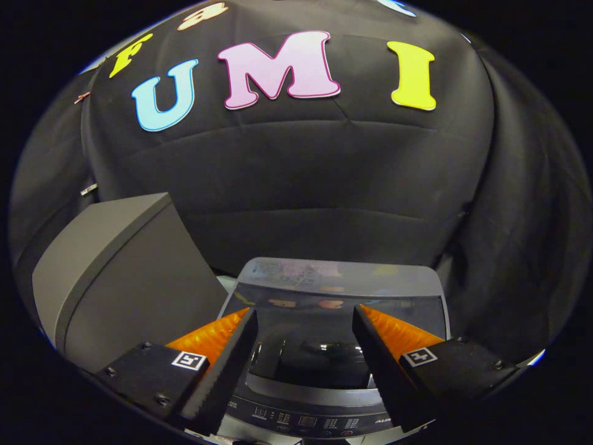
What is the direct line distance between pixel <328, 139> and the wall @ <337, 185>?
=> 0.185 meters
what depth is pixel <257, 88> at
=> 0.488 meters
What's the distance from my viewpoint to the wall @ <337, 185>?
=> 0.680 meters
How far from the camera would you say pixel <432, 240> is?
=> 0.778 meters
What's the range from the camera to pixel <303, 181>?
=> 0.686 meters
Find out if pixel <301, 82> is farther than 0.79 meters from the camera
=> No
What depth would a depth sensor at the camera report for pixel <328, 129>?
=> 0.562 meters
